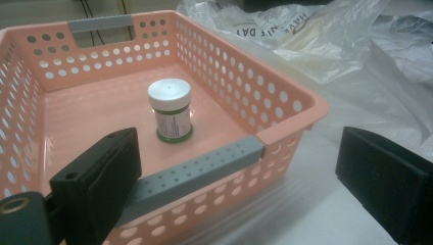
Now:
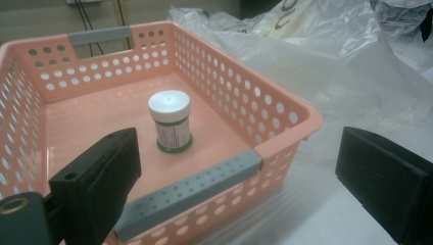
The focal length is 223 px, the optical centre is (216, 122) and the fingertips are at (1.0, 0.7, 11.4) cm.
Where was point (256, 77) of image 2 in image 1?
[260, 65]
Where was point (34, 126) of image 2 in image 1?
[31, 113]
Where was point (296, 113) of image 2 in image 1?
[300, 101]
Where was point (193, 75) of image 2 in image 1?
[195, 65]
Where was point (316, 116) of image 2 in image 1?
[321, 104]
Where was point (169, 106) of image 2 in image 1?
[169, 94]
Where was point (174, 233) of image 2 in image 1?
[171, 222]
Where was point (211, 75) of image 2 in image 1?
[213, 64]
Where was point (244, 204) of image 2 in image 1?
[245, 196]
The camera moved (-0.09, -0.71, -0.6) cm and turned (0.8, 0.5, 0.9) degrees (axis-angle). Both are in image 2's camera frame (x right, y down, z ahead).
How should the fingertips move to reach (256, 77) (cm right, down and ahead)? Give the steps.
Same point in image 1: (260, 65)
Lens distortion: small
Without the rotation = (260, 65) rotated by (-0.8, -0.5, -0.9) degrees = (257, 68)
Parallax in y = 68 - 77 = -9 px, too small to triangulate
Depth by eye: about 20.2 cm
Right of the camera = (x - centre x) * depth / focal length = (256 - 216) * 20.2 / 223 = 3.6 cm
Down from the camera = (y - centre y) * depth / focal length = (77 - 122) * 20.2 / 223 = -4.1 cm
Offset = (right, down, depth) - fingertips = (3.6, -4.1, 20.2) - (1.0, 0.7, 11.4) = (2.6, -4.8, 8.8) cm
Between the fingers? no
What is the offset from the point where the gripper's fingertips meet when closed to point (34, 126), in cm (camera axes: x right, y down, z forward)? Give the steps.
Same point in image 1: (31, 113)
Lens distortion: small
Without the rotation = (31, 113) rotated by (-0.8, -0.5, -0.9) degrees = (28, 119)
Parallax in y = 119 - 126 = -7 px, too small to triangulate
Depth by eye: about 23.4 cm
Right of the camera: about -19.4 cm
Down from the camera: about 0.4 cm
Offset = (right, down, depth) - fingertips = (-19.4, 0.4, 23.4) - (1.0, 0.7, 11.4) = (-20.4, -0.3, 12.0) cm
Between the fingers? no
